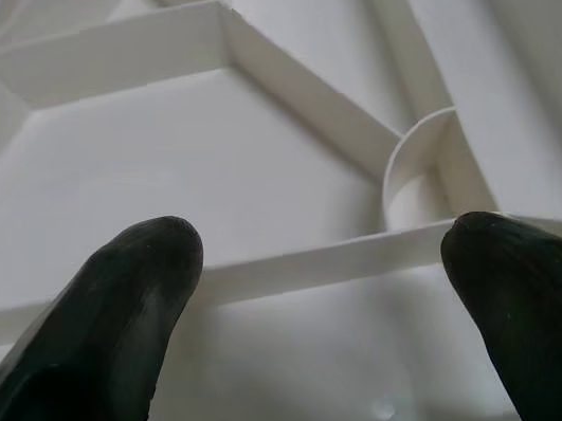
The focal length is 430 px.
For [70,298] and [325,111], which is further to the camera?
[325,111]

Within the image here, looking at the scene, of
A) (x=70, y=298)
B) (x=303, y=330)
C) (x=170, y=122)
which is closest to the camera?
(x=70, y=298)

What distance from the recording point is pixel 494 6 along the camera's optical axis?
15.9 centimetres

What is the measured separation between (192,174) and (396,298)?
0.266 feet

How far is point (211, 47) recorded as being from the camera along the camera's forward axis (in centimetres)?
16.8

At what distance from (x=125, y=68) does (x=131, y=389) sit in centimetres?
14.0

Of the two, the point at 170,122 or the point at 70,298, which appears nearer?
the point at 70,298

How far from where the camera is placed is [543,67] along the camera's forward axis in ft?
0.467

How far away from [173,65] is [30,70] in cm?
5.4

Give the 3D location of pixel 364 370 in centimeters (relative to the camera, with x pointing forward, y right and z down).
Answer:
(11.1, 2.2, 4.2)

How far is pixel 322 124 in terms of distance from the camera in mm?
149

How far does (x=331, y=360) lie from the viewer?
114mm

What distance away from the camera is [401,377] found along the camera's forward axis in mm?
108

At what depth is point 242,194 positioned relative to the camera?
0.145 meters

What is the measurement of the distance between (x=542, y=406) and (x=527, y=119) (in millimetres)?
103

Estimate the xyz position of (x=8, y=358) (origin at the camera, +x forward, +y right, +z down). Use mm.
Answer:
(59, -37, 20)

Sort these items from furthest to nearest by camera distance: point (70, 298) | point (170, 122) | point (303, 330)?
1. point (170, 122)
2. point (303, 330)
3. point (70, 298)

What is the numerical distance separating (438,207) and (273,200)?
0.052m

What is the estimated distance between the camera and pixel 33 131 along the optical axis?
0.570 ft

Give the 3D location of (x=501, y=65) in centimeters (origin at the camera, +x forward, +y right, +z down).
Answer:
(14.8, 7.7, -5.1)

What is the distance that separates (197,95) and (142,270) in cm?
11.2

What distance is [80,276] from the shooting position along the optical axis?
0.230 feet
